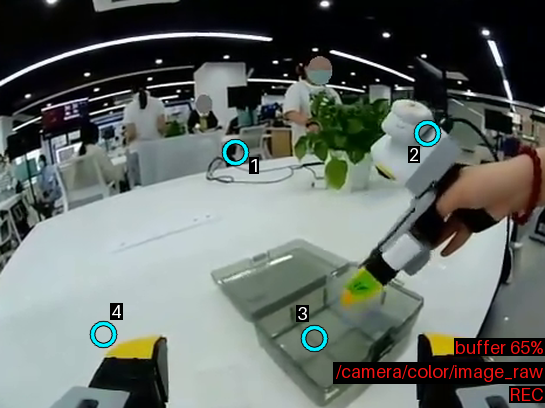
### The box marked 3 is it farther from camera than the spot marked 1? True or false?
False

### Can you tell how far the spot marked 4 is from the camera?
24.2 cm

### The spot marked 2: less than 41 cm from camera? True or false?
True

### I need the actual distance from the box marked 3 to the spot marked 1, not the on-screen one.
304.7 cm

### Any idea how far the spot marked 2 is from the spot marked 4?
43.6 cm

